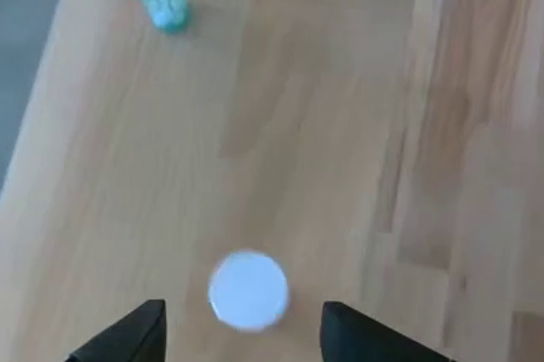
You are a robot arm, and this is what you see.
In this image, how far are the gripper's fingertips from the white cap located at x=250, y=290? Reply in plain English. 5 centimetres, roughly.
